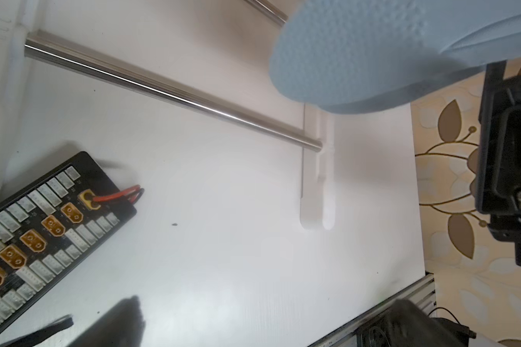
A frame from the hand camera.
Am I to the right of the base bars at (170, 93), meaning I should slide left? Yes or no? Yes.
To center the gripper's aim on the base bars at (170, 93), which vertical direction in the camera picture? Up.
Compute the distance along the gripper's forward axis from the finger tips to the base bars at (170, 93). 22.3 centimeters.
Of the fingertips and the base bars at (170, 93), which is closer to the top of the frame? The base bars at (170, 93).
